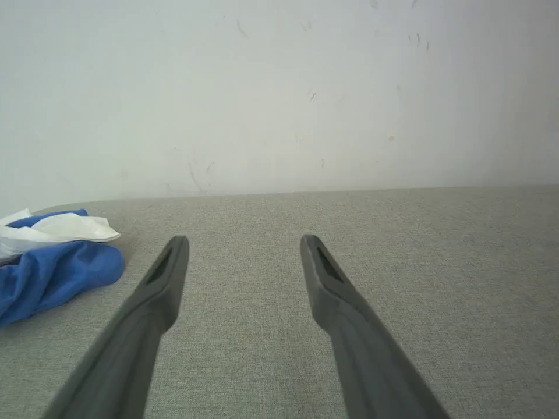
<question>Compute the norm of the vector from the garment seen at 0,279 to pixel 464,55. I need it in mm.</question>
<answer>663 mm</answer>
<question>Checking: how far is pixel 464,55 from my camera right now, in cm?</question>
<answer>47.5 cm</answer>
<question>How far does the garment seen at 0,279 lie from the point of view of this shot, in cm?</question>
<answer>20.6 cm</answer>
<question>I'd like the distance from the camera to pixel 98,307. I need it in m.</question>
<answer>0.258 m</answer>
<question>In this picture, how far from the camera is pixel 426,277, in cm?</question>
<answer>28.8 cm</answer>
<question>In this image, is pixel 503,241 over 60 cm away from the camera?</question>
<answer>No</answer>
